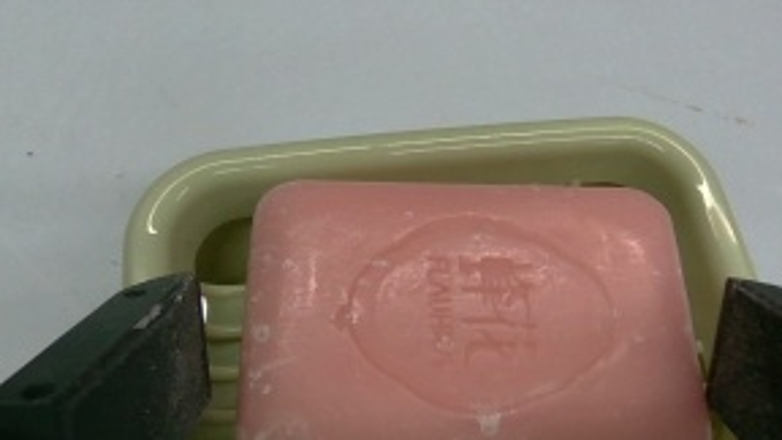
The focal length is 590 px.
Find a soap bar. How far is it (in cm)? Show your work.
Position in the image: (468, 338)
Edges: (245, 336), (693, 336)
Apparent size = 693 − 245 = 448 px
Physical size ≈ 7.4 cm
Depth = focal length × physical size ÷ apparent size = 590 × 7.4 ÷ 448 = 9.7 cm
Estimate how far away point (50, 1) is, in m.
0.17
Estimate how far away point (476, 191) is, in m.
0.10
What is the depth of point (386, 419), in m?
0.09
